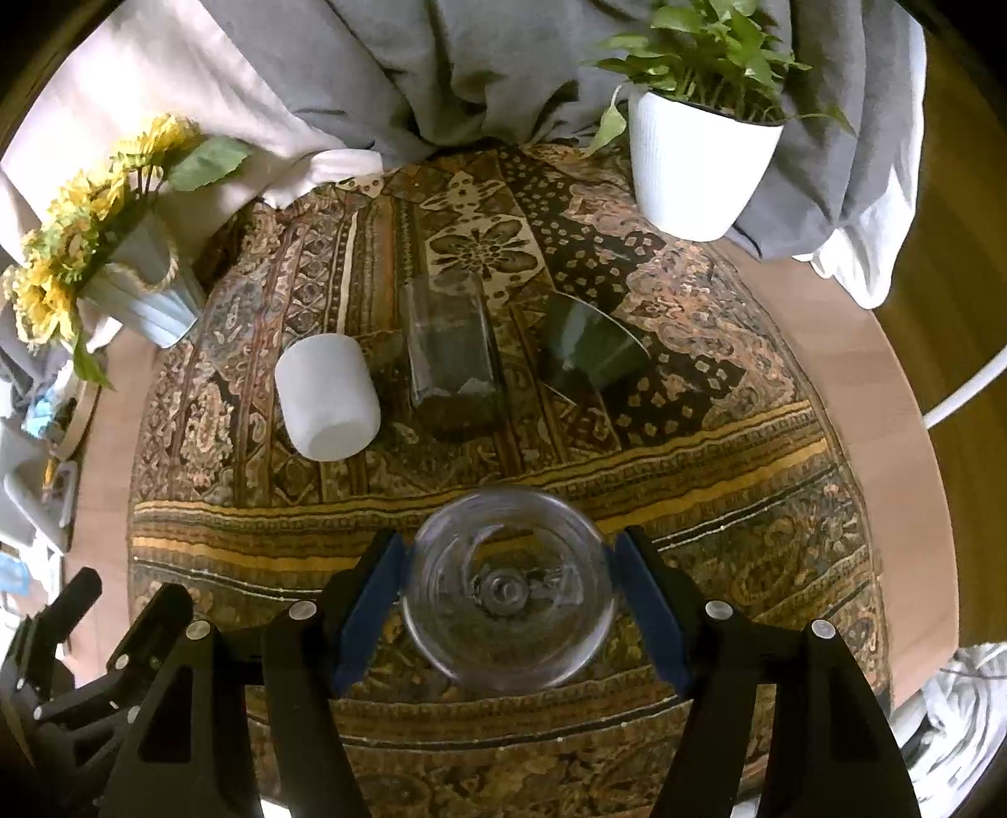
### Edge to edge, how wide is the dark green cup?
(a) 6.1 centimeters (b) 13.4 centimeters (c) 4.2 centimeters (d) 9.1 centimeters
a

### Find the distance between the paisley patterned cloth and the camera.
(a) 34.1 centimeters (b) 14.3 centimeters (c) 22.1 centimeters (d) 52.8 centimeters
c

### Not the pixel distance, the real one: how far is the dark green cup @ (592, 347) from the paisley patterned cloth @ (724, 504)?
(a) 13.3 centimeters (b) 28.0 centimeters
a

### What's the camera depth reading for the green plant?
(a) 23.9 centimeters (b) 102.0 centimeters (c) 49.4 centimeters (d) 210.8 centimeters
a

